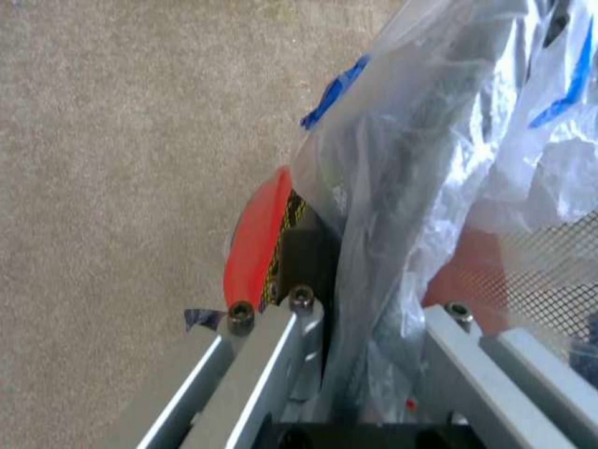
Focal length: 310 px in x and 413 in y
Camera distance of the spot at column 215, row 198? 463 millimeters, roughly.
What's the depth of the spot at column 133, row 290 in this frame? That's 401 millimeters.
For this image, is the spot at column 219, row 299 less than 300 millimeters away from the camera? Nope
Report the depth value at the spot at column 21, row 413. 336 millimeters, roughly.
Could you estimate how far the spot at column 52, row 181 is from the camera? It's 381 millimeters away.
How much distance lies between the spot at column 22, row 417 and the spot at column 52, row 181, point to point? Just about 206 millimeters.
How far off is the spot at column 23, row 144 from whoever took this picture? It's about 374 millimeters away.
